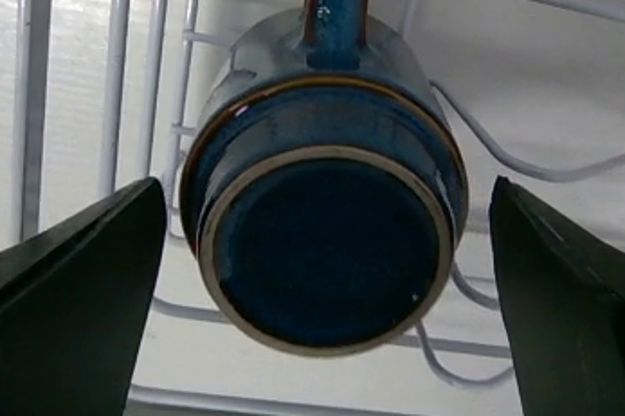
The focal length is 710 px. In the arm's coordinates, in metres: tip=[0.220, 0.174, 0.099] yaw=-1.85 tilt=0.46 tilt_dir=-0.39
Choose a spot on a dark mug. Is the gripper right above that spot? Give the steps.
Dark mug: pixel (325, 182)
Spot straight below the gripper: (323, 199)
Offset right in the picture ≈ 0.001 m
Offset up in the picture ≈ 0.012 m
Picture right, in the arm's axes = (cos(yaw), sin(yaw)) = (cos(-1.85), sin(-1.85)) = (-0.276, -0.961)
Picture up, in the arm's axes = (-sin(yaw), cos(yaw)) = (0.961, -0.276)
Move = offset right × picture right + offset up × picture up = 0.001 × (-0.276, -0.961) + 0.012 × (0.961, -0.276) = (0.011, -0.004) m
Target = tip + move = (0.220, 0.174) + (0.011, -0.004) = (0.231, 0.170) m
Distance to move = √(0.011² + (-0.004)²) = 0.012 m
Lined up (within 0.02 m)? 0.012 < 0.02, so yes
